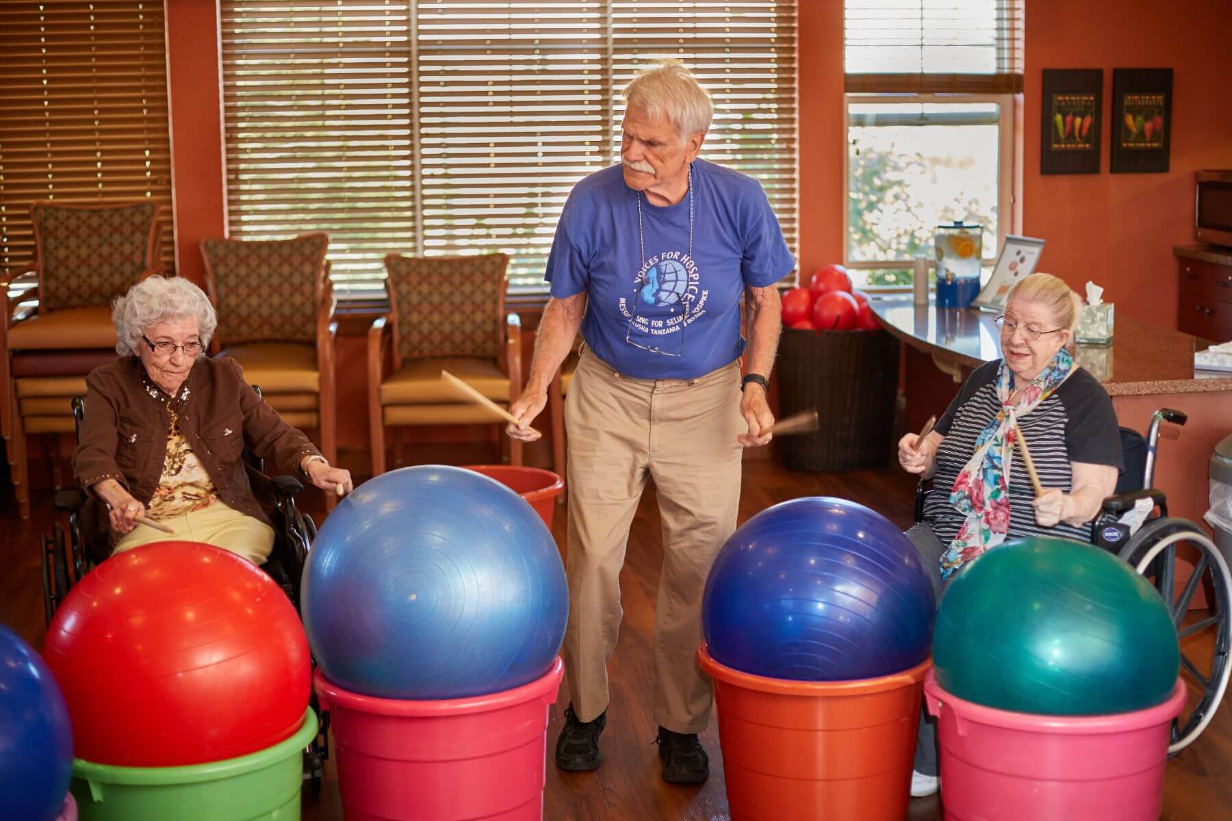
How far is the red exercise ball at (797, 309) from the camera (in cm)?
625.0
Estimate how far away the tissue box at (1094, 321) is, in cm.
449.2
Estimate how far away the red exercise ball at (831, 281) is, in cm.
634.8
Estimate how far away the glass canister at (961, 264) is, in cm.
579.3
